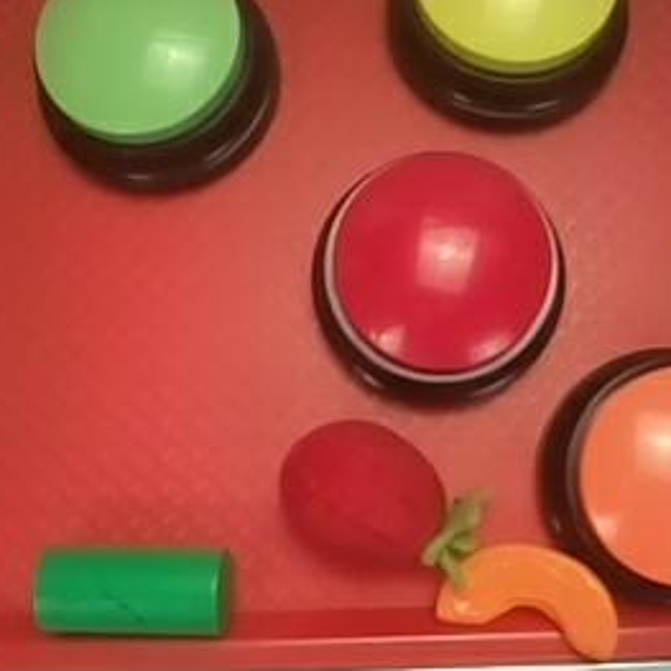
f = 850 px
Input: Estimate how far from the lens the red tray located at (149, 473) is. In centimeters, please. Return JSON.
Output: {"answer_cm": 29.1}
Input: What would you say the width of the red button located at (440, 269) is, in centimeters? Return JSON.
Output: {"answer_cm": 7.8}
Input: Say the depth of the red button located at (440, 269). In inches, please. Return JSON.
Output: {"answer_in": 10.3}
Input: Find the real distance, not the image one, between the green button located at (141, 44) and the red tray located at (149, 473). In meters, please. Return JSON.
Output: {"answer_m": 0.142}
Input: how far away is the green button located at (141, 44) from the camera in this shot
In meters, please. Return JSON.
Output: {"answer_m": 0.269}
